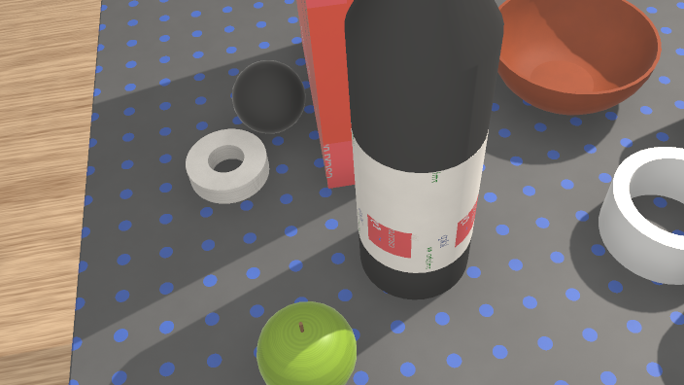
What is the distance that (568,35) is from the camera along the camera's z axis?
2.266 ft

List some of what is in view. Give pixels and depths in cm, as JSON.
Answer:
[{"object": "bowl", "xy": [575, 49], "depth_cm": 68.9}]

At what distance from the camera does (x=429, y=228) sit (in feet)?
1.516

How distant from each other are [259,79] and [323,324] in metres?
0.242

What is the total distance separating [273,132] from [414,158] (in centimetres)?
25.2

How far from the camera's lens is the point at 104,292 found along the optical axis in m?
0.559

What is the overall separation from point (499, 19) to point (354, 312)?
0.258 m

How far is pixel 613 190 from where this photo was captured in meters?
0.531

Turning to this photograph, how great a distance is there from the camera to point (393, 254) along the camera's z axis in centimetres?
49.3

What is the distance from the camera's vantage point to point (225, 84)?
69.9cm

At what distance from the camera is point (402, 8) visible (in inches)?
13.51

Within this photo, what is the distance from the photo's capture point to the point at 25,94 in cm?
175.0

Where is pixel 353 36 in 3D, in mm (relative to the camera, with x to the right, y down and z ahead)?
(6, -83, 370)

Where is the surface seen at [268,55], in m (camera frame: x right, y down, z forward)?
(-0.076, -0.142, 0.722)

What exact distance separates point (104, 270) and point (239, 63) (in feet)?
0.852
